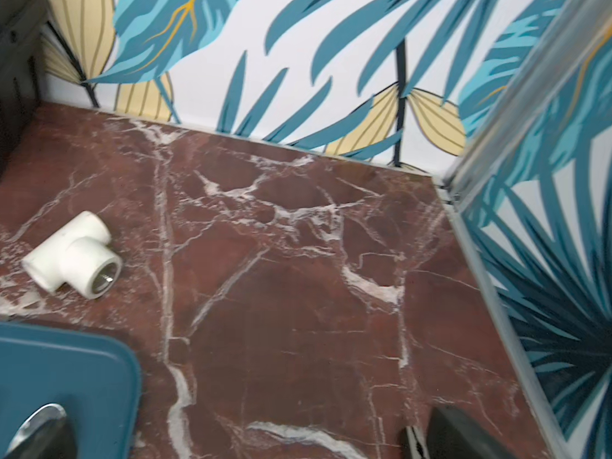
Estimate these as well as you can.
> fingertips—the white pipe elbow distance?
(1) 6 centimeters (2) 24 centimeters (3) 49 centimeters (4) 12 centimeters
2
